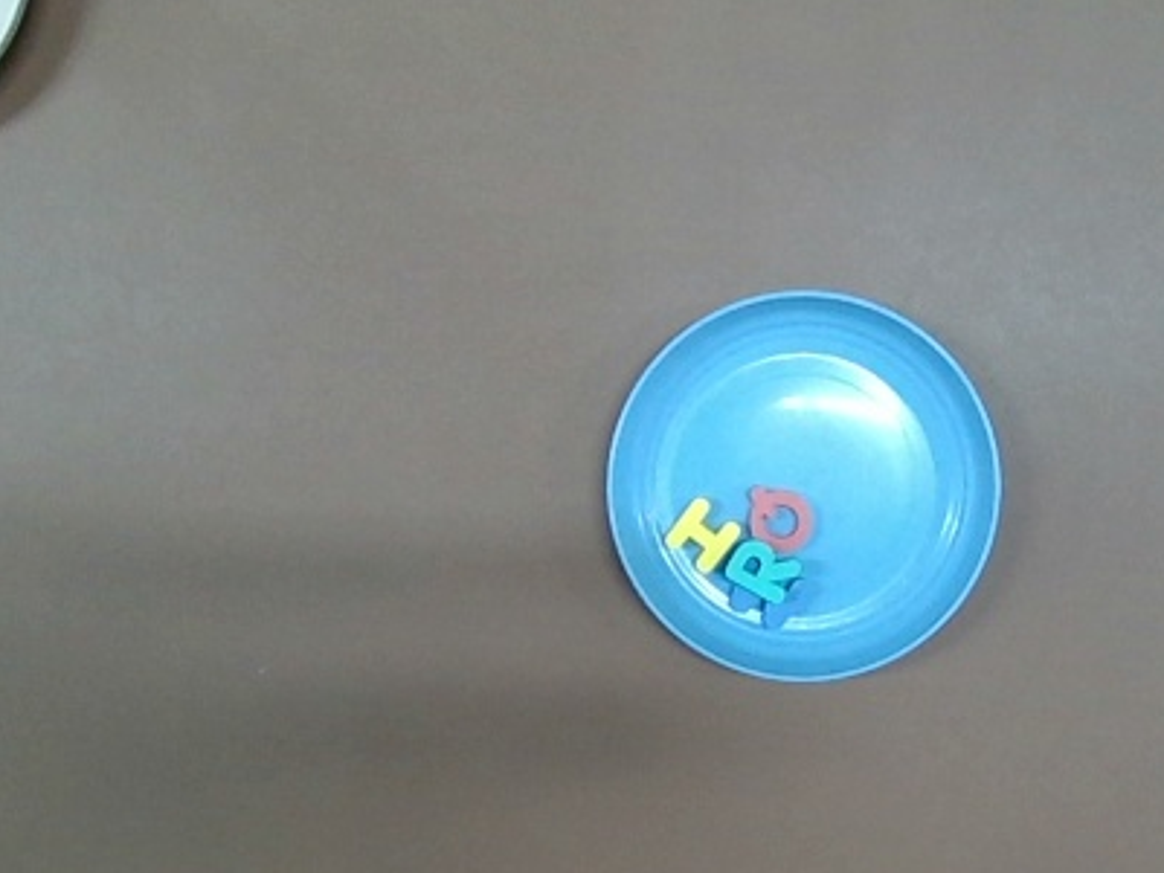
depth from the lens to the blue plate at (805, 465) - 58.2 centimetres.
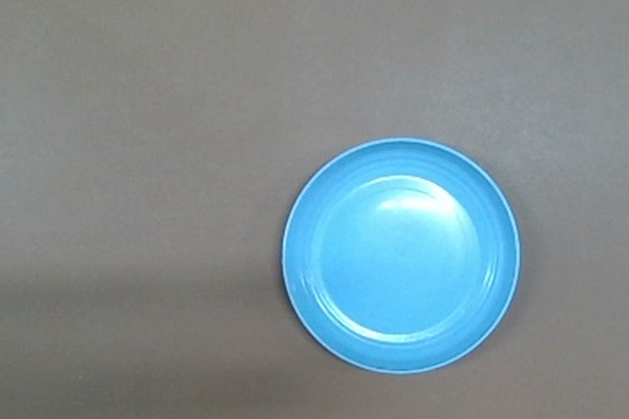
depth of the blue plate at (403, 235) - 55.0 centimetres.
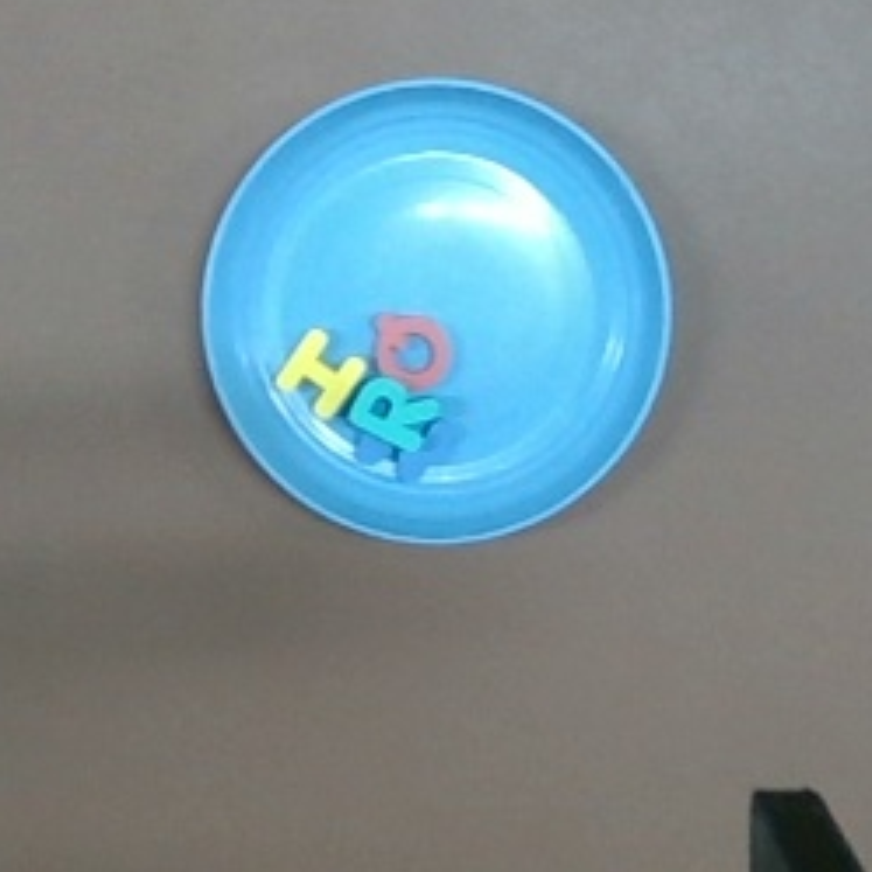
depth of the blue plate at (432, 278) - 59.0 centimetres.
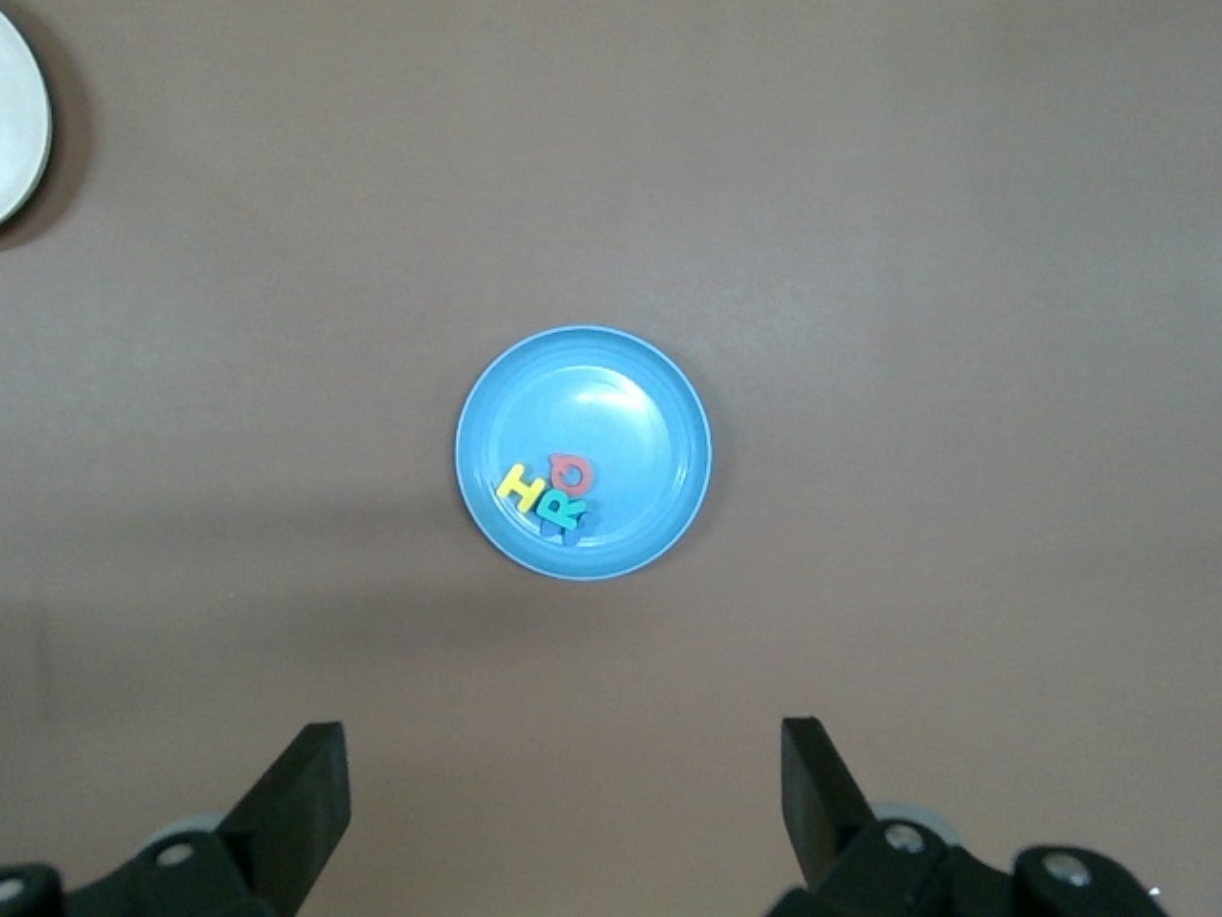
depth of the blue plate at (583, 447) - 58.8 centimetres.
